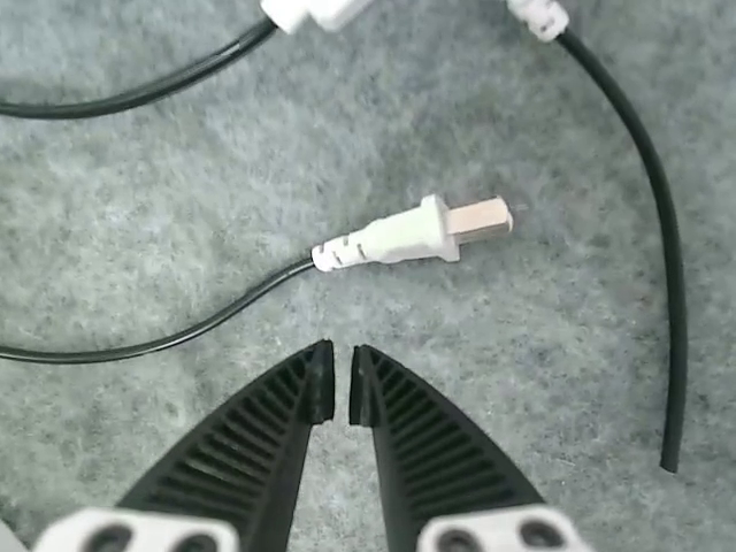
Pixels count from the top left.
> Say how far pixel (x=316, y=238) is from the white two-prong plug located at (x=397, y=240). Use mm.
approximately 30 millimeters
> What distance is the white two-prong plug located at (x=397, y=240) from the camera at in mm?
approximately 132 millimeters
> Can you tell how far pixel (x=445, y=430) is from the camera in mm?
approximately 99 millimeters
